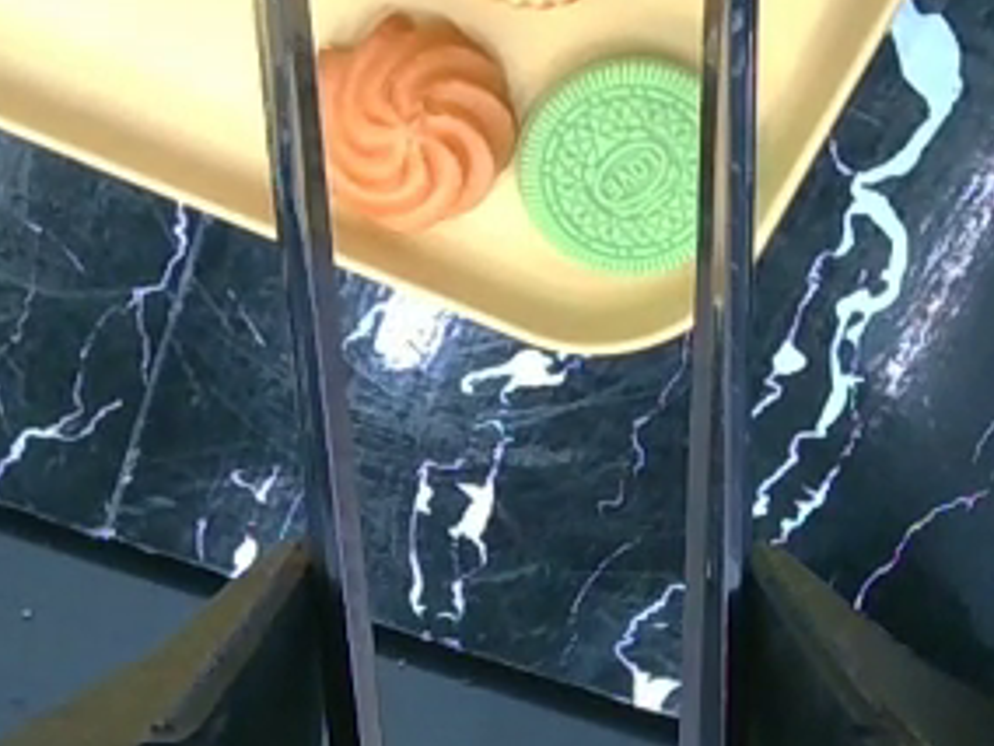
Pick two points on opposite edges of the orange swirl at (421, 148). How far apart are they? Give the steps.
True span ~ 4.1 cm
Endpoints: (409, 14), (428, 226)
Span in pixels = sqrt((428 - 409)**2 + (226 - 14)**2) = 213 px
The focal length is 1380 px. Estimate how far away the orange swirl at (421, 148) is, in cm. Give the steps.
Distance from the camera = focal length * true span / span in pixels = 1380 * 4.1 / 213 = 26.6 cm
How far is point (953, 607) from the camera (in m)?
0.332
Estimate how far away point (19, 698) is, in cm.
34.5
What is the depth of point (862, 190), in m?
0.282
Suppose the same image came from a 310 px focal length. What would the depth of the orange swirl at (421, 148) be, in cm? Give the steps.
Distance from the camera = focal length * true span / span in pixels = 310 * 4.1 / 213 = 6.0 cm
